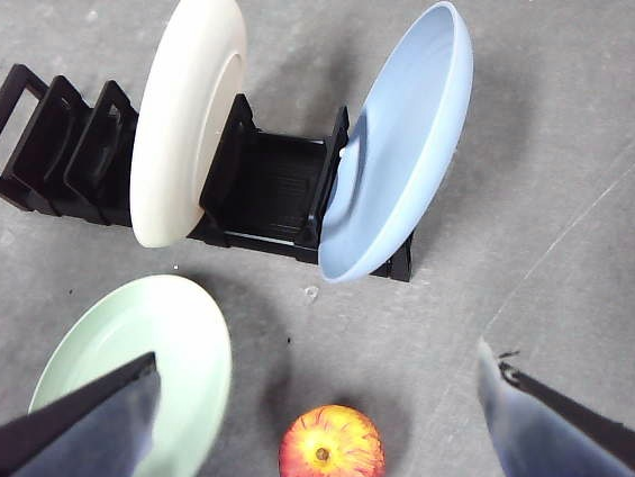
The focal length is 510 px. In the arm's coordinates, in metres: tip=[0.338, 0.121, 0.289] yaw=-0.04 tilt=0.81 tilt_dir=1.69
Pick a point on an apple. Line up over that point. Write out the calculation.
Apple: at (332, 456)
Going straight down, the gripper lands at: (373, 445)
Error right in the picture ≈ -0.027 m
Error up in the picture ≈ -0.006 m
Picture right, in the arm's axes = (cos(yaw), sin(yaw)) = (cos(-0.04), sin(-0.04)) = (0.999, -0.040)
Picture up, in the arm's axes = (-sin(yaw), cos(yaw)) = (0.040, 0.999)
Move = error right × picture right + error up × picture up = -0.027 × (0.999, -0.040) + (-0.006) × (0.040, 0.999) = (-0.027, -0.005) m
Goal = tip + move = (0.338, 0.121) + (-0.027, -0.005) = (0.311, 0.116) m
Length of the move = √((-0.027)² + (-0.005)²) = 0.027 m
Lined up already (within 0.02 m)? 0.027 ≥ 0.02, so no
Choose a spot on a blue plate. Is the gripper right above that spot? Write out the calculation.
Blue plate: at (398, 145)
Going straight down, the gripper lands at: (373, 445)
Error right in the picture ≈ 0.027 m
Error up in the picture ≈ 0.209 m
Picture right, in the arm's axes = (cos(yaw), sin(yaw)) = (cos(-0.04), sin(-0.04)) = (0.999, -0.040)
Picture up, in the arm's axes = (-sin(yaw), cos(yaw)) = (0.040, 0.999)
Move = error right × picture right + error up × picture up = 0.027 × (0.999, -0.040) + 0.209 × (0.040, 0.999) = (0.035, 0.208) m
Goal = tip + move = (0.338, 0.121) + (0.035, 0.208) = (0.373, 0.329) m
Length of the move = √(0.035² + 0.208²) = 0.211 m
Lined up (within 0.02 m)? 0.211 ≥ 0.02, so no
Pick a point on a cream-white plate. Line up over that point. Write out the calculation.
Cream-white plate: at (184, 118)
Going straight down, the gripper lands at: (373, 445)
Error right in the picture ≈ -0.099 m
Error up in the picture ≈ 0.173 m
Picture right, in the arm's axes = (cos(yaw), sin(yaw)) = (cos(-0.04), sin(-0.04)) = (0.999, -0.040)
Picture up, in the arm's axes = (-sin(yaw), cos(yaw)) = (0.040, 0.999)
Move = error right × picture right + error up × picture up = -0.099 × (0.999, -0.040) + 0.173 × (0.040, 0.999) = (-0.092, 0.177) m
Goal = tip + move = (0.338, 0.121) + (-0.092, 0.177) = (0.246, 0.298) m
Length of the move = √((-0.092)² + 0.177²) = 0.199 m
Lined up already (within 0.02 m)? 0.199 ≥ 0.02, so no
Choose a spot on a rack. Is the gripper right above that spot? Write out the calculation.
Rack: at (274, 196)
Going straight down, the gripper lands at: (373, 445)
Error right in the picture ≈ -0.086 m
Error up in the picture ≈ 0.220 m
Picture right, in the arm's axes = (cos(yaw), sin(yaw)) = (cos(-0.04), sin(-0.04)) = (0.999, -0.040)
Picture up, in the arm's axes = (-sin(yaw), cos(yaw)) = (0.040, 0.999)
Move = error right × picture right + error up × picture up = -0.086 × (0.999, -0.040) + 0.220 × (0.040, 0.999) = (-0.077, 0.223) m
Goal = tip + move = (0.338, 0.121) + (-0.077, 0.223) = (0.261, 0.344) m
Length of the move = √((-0.077)² + 0.223²) = 0.236 m
Lined up (within 0.02 m)? 0.236 ≥ 0.02, so no
